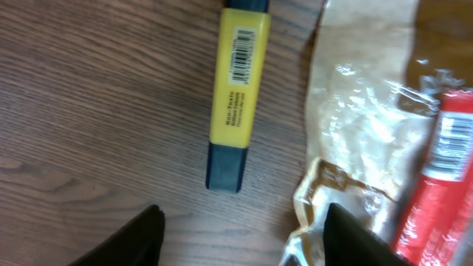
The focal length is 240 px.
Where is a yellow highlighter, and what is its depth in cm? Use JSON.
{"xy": [245, 19], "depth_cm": 12.0}
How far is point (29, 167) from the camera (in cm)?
18.4
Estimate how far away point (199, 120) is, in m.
0.158
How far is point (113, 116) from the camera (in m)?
0.162
